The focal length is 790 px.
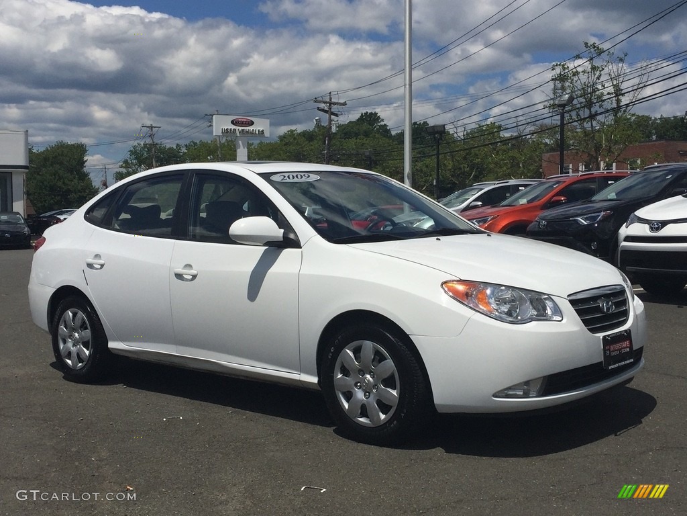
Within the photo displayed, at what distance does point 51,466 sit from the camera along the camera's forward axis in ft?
13.8

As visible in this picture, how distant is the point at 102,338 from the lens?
5871 mm

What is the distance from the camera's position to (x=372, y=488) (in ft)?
12.3

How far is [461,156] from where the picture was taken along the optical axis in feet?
254

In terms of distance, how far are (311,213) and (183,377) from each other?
85.2 inches

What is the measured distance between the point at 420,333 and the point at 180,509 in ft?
4.80

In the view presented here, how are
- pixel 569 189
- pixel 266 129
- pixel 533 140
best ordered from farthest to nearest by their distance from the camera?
pixel 533 140
pixel 266 129
pixel 569 189

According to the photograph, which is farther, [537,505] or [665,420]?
[665,420]

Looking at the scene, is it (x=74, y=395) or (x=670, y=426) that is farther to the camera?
(x=74, y=395)

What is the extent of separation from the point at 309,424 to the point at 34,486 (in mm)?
1632

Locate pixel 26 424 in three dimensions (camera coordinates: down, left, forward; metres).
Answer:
(1.06, 2.02, 5.01)

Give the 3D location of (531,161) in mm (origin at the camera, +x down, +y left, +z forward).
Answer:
(-7820, -15231, 63781)

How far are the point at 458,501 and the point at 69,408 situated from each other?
301 centimetres

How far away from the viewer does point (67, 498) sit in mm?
3756

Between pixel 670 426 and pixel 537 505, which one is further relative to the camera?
pixel 670 426

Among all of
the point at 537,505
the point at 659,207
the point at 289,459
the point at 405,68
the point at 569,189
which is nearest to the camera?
the point at 537,505

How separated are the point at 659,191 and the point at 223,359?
26.9ft

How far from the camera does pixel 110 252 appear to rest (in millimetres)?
5746

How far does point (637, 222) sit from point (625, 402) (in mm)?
4364

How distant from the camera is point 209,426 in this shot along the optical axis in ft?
16.0

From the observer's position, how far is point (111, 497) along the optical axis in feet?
12.3

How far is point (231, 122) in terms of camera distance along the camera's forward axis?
158 ft

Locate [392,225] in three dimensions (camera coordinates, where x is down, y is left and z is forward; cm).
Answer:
(-21, -32, 511)
